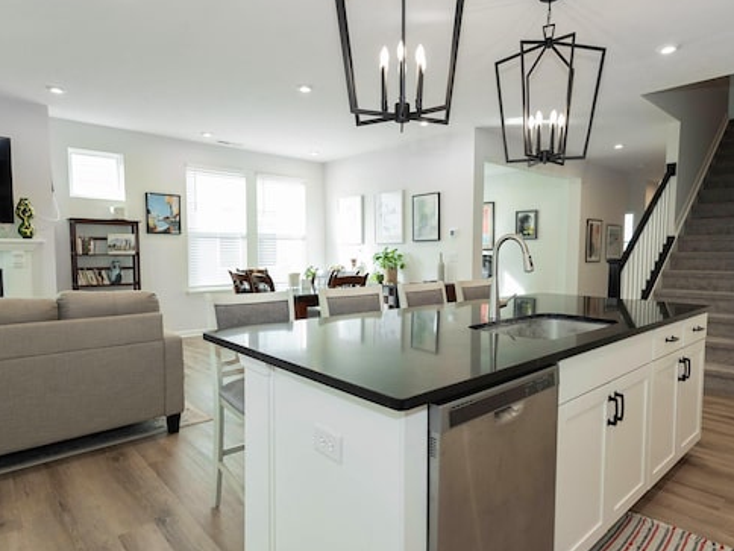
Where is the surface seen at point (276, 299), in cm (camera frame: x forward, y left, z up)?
(232, 47, -13)

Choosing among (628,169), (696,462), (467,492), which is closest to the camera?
(467,492)

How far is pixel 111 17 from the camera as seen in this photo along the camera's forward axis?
3.04 m

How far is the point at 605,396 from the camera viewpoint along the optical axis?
1.67 metres

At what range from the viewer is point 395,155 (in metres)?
6.77

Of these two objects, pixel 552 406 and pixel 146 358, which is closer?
pixel 552 406

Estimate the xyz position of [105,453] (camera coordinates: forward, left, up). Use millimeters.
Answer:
(2754, 1620, -1102)

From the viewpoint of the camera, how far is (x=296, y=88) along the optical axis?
4.37 meters

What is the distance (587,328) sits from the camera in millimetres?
2019

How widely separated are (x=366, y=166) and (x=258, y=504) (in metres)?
6.27

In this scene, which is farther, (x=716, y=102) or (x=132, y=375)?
(x=716, y=102)

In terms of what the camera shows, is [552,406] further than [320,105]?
No

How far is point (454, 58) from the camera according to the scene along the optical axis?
1426mm

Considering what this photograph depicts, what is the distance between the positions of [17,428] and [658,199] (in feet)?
21.1

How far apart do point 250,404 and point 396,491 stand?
0.71 metres

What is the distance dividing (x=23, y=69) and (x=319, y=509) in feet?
15.2

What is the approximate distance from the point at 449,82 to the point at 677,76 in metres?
3.68

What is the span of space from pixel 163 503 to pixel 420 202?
16.6 feet

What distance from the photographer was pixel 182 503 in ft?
7.21

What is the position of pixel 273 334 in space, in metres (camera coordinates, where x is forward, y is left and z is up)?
(1.71, 0.36, -0.23)

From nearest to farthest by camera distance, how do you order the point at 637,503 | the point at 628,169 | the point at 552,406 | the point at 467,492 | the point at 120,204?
the point at 467,492 → the point at 552,406 → the point at 637,503 → the point at 120,204 → the point at 628,169

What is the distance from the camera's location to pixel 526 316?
7.44ft

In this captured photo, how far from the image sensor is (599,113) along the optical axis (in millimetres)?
5140
